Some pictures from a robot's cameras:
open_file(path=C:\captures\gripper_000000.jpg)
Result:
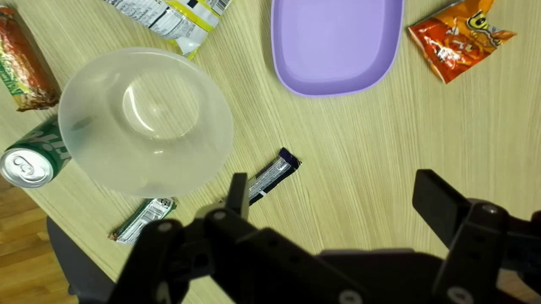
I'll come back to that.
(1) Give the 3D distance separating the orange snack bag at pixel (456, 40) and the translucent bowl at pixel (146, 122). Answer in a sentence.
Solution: The straight-line distance between the orange snack bag at pixel (456, 40) and the translucent bowl at pixel (146, 122) is 47.0 cm.
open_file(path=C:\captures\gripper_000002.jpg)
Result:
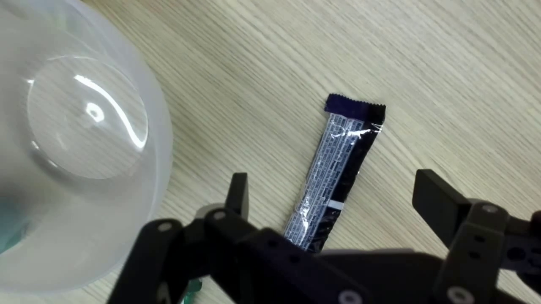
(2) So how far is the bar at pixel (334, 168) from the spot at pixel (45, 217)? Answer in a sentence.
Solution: Measured point to point, the bar at pixel (334, 168) and the spot at pixel (45, 217) are 25.6 cm apart.
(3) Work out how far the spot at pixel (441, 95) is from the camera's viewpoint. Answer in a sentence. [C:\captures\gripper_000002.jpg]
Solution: Measured from the camera, the spot at pixel (441, 95) is 23.5 cm away.
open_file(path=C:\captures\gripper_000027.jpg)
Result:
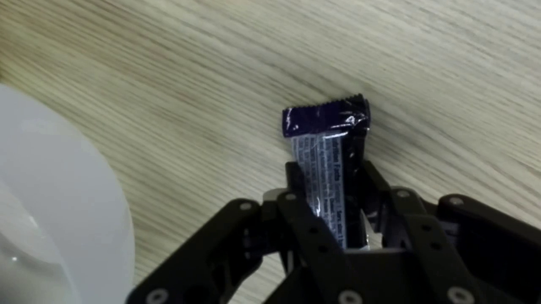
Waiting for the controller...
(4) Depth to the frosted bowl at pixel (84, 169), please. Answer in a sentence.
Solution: Looking through the camera, the frosted bowl at pixel (84, 169) is about 13.7 cm away.
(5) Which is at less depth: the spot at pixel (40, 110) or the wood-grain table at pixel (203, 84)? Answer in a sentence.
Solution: Comparing the spot at pixel (40, 110) and the wood-grain table at pixel (203, 84), the smaller distance from the camera belongs to the spot at pixel (40, 110).
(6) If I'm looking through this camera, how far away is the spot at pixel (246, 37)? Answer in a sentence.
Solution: The z-distance from the camera to the spot at pixel (246, 37) is 16.1 cm.
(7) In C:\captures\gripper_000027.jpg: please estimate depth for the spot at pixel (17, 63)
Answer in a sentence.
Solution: The spot at pixel (17, 63) lies at roughly 18.4 cm from the camera.
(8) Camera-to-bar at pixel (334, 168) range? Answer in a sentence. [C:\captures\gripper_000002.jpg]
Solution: The bar at pixel (334, 168) is at a depth of 23.7 cm.
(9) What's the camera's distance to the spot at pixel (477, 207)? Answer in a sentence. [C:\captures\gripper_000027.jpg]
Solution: The depth at the spot at pixel (477, 207) is 11.4 cm.
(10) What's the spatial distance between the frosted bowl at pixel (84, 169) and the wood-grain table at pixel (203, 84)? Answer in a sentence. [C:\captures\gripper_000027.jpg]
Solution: Taking depth into account, the frosted bowl at pixel (84, 169) and the wood-grain table at pixel (203, 84) are 7.2 cm apart.
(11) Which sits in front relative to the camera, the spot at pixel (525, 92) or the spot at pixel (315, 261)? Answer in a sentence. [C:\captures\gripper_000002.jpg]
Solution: Looking at the spot at pixel (525, 92) and the spot at pixel (315, 261), the camera sits closer to the spot at pixel (315, 261).
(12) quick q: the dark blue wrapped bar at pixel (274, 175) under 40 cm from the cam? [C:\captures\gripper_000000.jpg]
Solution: No
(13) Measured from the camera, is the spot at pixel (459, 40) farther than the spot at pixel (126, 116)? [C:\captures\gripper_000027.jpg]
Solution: No
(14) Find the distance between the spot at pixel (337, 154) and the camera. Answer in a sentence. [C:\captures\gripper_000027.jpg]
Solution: From where the picture was taken, the spot at pixel (337, 154) is about 15.4 cm away.
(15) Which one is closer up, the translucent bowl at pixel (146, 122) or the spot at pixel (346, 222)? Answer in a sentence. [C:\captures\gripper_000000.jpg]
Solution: Depth-wise, of the translucent bowl at pixel (146, 122) and the spot at pixel (346, 222), the nearer is the translucent bowl at pixel (146, 122).
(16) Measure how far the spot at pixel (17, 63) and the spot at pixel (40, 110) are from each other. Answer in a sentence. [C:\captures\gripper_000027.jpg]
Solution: Between the spot at pixel (17, 63) and the spot at pixel (40, 110), the distance is 7.2 cm.
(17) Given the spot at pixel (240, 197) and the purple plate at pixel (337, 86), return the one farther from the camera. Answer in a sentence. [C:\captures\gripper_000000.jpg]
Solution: For the spot at pixel (240, 197) versus the purple plate at pixel (337, 86), the deeper object is the purple plate at pixel (337, 86).
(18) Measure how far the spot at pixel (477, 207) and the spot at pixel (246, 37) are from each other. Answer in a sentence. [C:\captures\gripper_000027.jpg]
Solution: The segment joining the spot at pixel (477, 207) and the spot at pixel (246, 37) has a length of 12.9 cm.
